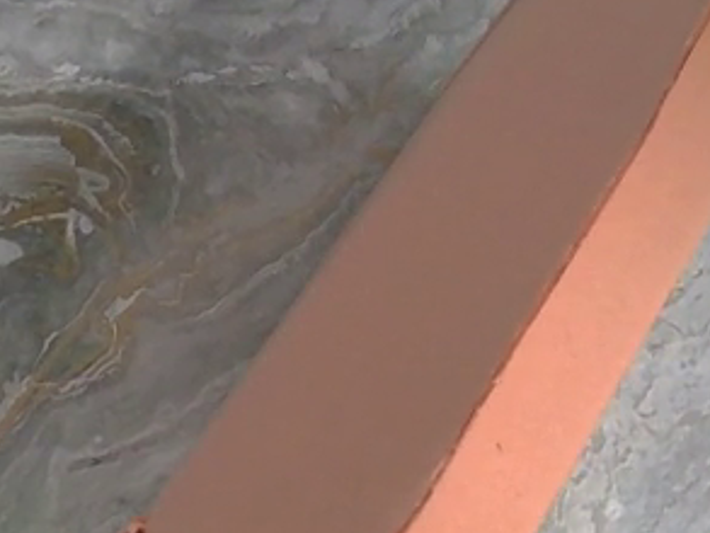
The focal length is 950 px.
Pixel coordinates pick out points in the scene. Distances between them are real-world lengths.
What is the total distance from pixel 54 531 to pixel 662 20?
0.152m

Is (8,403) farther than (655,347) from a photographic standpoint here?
No

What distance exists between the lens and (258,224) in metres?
0.238

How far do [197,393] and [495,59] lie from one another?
110mm

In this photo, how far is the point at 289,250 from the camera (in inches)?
9.35

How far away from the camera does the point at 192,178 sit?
23.7cm

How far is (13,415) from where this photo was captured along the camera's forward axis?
0.203m

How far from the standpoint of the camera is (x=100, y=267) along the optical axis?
222 millimetres

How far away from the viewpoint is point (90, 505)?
0.659ft

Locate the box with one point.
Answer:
(497,323)

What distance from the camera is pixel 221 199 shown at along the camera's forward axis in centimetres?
23.7

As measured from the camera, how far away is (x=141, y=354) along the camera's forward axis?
0.217 metres

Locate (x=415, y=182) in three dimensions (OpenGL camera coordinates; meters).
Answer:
(0.008, 0.011, -0.134)

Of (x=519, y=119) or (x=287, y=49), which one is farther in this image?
(x=287, y=49)

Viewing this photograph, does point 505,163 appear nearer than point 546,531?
Yes

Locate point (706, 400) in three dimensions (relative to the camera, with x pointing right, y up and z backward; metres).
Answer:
(0.090, -0.035, -0.256)

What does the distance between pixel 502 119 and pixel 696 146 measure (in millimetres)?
33

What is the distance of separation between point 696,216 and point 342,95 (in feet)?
0.418
